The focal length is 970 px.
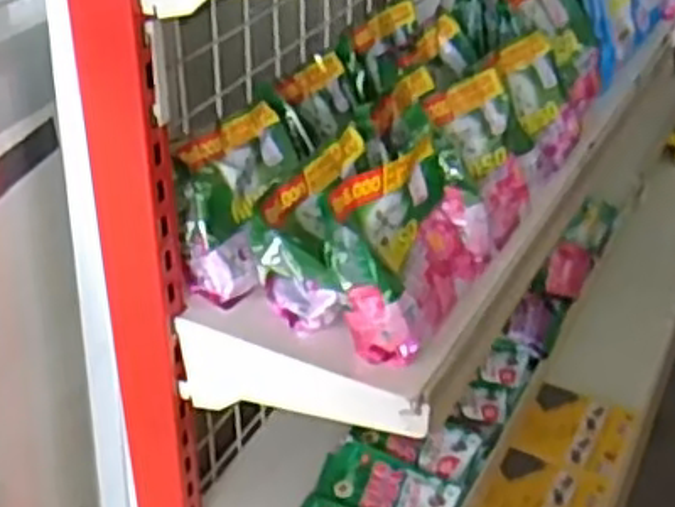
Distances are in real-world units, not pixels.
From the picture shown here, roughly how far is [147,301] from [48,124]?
0.21 meters

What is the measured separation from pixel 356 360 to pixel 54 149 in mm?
347

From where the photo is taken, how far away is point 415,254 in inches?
31.65

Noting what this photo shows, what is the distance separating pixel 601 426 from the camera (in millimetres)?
1391

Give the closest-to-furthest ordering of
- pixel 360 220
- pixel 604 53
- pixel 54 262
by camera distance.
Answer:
pixel 360 220 → pixel 54 262 → pixel 604 53

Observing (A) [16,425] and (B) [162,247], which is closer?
(B) [162,247]

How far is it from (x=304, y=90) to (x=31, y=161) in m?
0.28

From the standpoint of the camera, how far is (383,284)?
0.73 m

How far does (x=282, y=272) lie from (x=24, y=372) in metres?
0.38

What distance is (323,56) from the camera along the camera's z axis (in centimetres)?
99.0

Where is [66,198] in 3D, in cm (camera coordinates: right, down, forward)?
(-25.9, -5.2, 91.2)

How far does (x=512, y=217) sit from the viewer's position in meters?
0.92

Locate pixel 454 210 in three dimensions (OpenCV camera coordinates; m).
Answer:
(0.100, -0.038, 0.851)

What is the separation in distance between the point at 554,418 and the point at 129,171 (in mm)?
859

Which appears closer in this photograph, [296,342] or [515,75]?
[296,342]

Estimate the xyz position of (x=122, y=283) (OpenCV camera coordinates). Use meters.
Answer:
(-0.178, 0.025, 0.796)

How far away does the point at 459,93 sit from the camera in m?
0.88

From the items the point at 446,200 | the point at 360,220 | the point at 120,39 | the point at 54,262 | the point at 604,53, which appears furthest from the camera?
the point at 604,53

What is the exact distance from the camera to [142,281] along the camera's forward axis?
0.79m

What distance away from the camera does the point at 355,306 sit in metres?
0.74

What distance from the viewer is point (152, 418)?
872 millimetres

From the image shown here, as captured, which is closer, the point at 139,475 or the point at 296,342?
the point at 296,342

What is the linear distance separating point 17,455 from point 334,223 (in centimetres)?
55.7
